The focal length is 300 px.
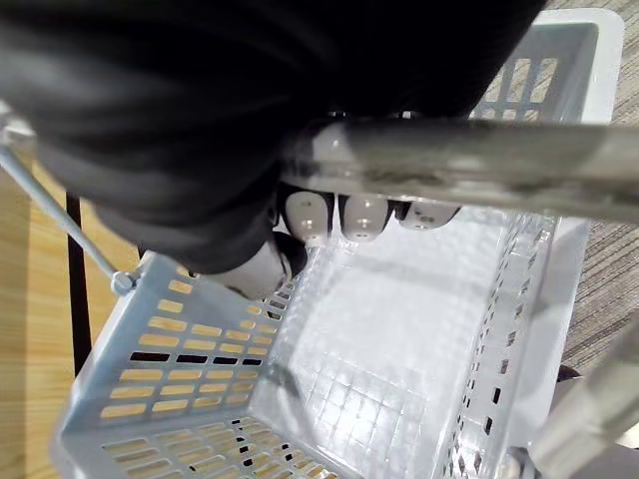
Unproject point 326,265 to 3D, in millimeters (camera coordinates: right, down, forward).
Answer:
(19, 18, 376)

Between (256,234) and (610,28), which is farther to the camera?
(610,28)

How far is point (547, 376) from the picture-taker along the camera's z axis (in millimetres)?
121

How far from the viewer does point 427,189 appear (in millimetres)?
58

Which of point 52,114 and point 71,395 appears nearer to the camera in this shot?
point 52,114

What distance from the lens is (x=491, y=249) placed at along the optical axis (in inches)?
12.11

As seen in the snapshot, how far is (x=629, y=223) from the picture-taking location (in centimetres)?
4.6

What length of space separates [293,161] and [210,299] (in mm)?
233

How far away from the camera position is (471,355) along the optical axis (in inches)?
11.35

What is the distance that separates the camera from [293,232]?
103 mm

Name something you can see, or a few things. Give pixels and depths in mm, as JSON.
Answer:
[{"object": "basket", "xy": [161, 384], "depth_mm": 257}]

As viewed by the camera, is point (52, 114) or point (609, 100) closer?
point (52, 114)

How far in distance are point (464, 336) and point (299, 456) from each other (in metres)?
0.204

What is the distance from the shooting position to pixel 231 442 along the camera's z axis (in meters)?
0.280

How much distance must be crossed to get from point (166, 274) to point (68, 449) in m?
0.128

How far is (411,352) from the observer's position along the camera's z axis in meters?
0.310

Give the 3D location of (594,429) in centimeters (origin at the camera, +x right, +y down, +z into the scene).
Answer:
(8.0, 5.1, 8.3)

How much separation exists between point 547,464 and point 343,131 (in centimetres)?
12.8
